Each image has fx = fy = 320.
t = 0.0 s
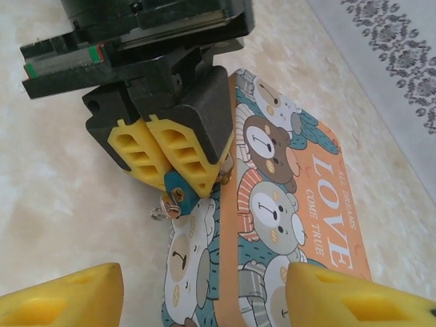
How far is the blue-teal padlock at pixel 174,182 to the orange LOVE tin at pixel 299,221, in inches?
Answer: About 3.5 inches.
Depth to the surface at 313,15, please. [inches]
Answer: About 24.0 inches.
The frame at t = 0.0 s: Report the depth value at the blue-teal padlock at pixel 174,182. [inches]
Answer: About 6.4 inches.
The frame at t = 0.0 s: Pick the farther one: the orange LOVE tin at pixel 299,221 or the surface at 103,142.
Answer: The orange LOVE tin at pixel 299,221.
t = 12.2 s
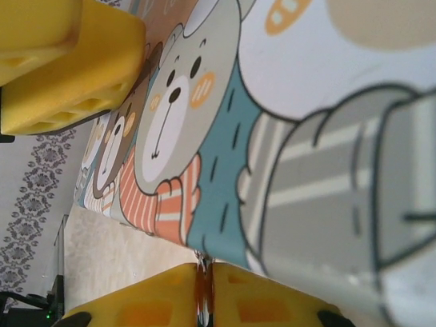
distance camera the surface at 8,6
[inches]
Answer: About 2.2 inches.
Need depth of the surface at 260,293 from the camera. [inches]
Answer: About 2.9 inches.
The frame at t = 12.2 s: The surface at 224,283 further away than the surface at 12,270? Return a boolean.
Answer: False
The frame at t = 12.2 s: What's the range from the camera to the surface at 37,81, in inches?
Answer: About 3.8 inches.
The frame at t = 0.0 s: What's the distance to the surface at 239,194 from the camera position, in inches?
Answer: About 6.8 inches.
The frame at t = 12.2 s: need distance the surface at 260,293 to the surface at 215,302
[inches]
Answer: About 0.4 inches.
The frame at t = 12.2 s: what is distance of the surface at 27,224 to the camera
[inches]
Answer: About 26.5 inches.
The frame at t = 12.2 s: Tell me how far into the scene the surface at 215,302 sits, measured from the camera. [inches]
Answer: About 2.7 inches.
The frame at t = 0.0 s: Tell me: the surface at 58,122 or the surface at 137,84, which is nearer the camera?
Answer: The surface at 137,84.
